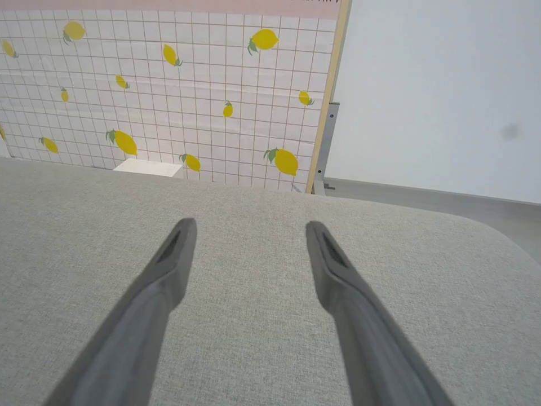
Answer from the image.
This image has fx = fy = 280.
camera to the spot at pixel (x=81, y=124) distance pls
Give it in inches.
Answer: 37.4 inches
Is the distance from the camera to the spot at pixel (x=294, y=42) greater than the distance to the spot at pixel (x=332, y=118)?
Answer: no
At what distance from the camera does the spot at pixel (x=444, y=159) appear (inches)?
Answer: 42.6 inches
